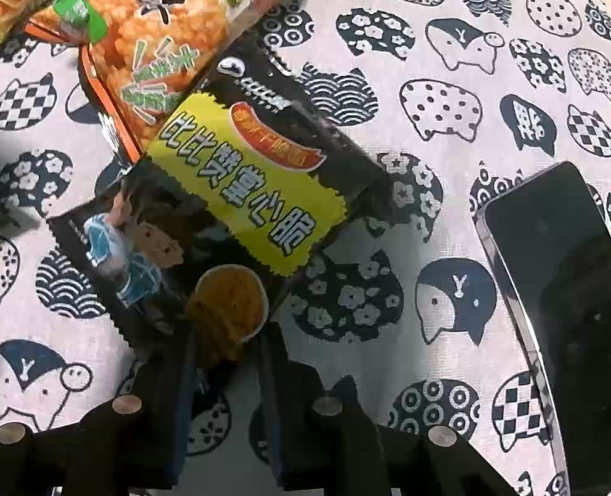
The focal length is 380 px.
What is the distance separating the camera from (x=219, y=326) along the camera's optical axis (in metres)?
0.111

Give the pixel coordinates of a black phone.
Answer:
(569, 327)

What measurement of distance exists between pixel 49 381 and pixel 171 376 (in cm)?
7.3

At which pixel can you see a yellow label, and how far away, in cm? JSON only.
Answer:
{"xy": [235, 205], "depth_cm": 10.7}

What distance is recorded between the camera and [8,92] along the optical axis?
142 mm

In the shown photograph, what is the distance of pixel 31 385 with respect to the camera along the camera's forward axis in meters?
0.112

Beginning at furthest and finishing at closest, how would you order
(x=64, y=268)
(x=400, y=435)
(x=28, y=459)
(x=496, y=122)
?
(x=496, y=122)
(x=64, y=268)
(x=400, y=435)
(x=28, y=459)

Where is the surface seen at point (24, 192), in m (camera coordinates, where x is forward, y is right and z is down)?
(0.133, -0.123, -0.025)

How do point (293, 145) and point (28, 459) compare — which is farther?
point (293, 145)

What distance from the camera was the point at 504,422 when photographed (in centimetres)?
13.1

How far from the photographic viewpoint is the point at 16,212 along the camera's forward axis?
13.1 cm

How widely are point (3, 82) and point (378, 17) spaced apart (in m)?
0.205

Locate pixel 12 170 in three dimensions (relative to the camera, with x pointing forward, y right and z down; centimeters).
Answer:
(13.4, -13.3, -3.6)

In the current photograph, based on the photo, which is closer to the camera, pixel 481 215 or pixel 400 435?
pixel 400 435

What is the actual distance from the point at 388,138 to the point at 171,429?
0.137m

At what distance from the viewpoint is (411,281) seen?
143mm

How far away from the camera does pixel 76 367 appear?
11.9cm

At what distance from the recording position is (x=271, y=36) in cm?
16.4

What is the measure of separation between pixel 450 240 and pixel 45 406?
172 mm
